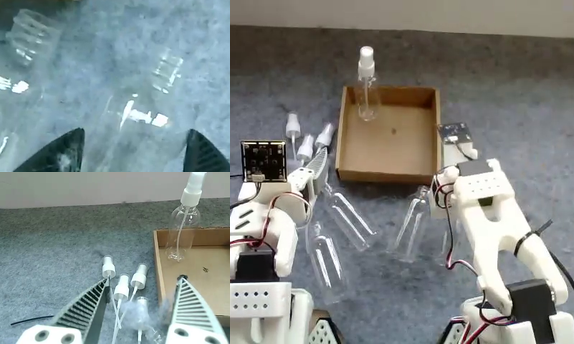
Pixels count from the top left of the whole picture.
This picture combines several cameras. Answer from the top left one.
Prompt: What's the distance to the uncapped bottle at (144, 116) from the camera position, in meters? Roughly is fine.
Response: I'd say 0.14 m.

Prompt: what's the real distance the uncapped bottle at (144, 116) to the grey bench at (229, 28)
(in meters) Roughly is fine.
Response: My estimate is 0.06 m.

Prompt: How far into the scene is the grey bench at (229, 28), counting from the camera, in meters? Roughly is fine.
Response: The camera is 0.13 m from the grey bench at (229, 28).

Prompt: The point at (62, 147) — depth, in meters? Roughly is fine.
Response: Its depth is about 0.10 m.

